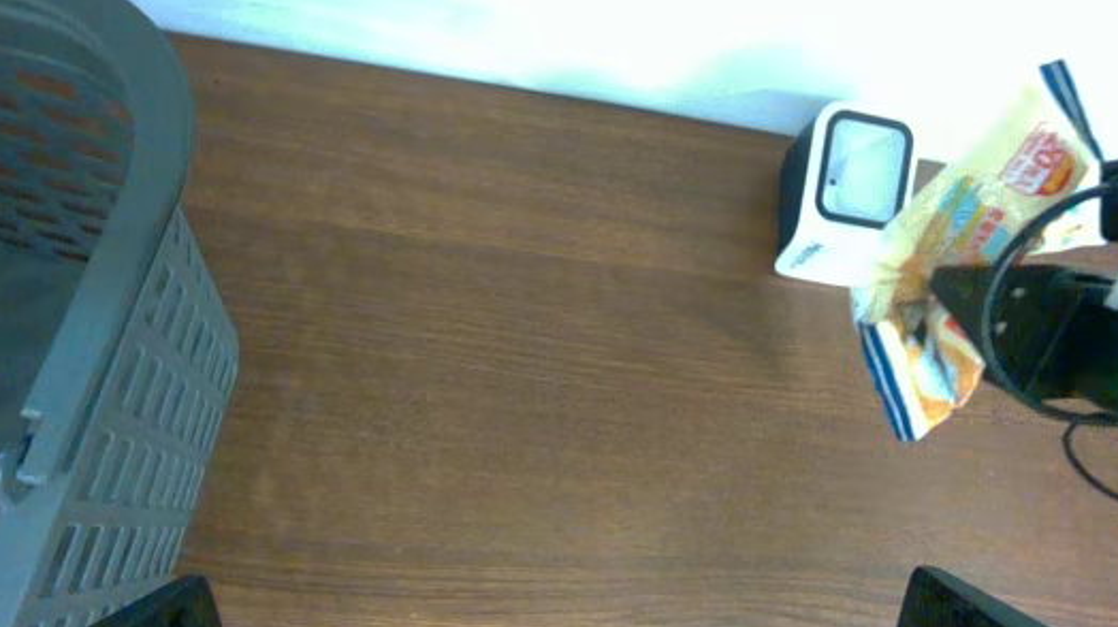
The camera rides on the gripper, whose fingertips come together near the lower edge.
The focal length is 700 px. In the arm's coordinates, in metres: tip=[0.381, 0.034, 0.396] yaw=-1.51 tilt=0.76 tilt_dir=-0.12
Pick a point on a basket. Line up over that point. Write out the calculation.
Basket: at (67, 97)
Where the gripper would land: (463, 579)
Gap right in the image ≈ -0.192 m
Gap up in the image ≈ 0.203 m
Image right, in the arm's axes = (cos(yaw), sin(yaw)) = (cos(-1.51), sin(-1.51)) = (0.061, -0.998)
Image up, in the arm's axes = (-sin(yaw), cos(yaw)) = (0.998, 0.061)
Move = gap right · image right + gap up · image up = -0.192 · (0.061, -0.998) + 0.203 · (0.998, 0.061) = (0.191, 0.204) m
Target = tip + move = (0.381, 0.034) + (0.191, 0.204) = (0.572, 0.238) m
Distance to move = √(0.191² + 0.204²) = 0.279 m
Already lined up (within 0.02 m)? 0.279 ≥ 0.02, so no
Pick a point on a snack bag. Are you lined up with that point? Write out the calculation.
Snack bag: at (1029, 163)
Where the gripper would land: (463, 579)
Gap right in the image ≈ 0.299 m
Gap up in the image ≈ 0.231 m
Image right, in the arm's axes = (cos(yaw), sin(yaw)) = (cos(-1.51), sin(-1.51)) = (0.061, -0.998)
Image up, in the arm's axes = (-sin(yaw), cos(yaw)) = (0.998, 0.061)
Move = gap right · image right + gap up · image up = 0.299 · (0.061, -0.998) + 0.231 · (0.998, 0.061) = (0.249, -0.284) m
Target = tip + move = (0.381, 0.034) + (0.249, -0.284) = (0.630, -0.250) m
Distance to move = √(0.249² + (-0.284)²) = 0.378 m
Lined up (within 0.02 m)? 0.378 ≥ 0.02, so no
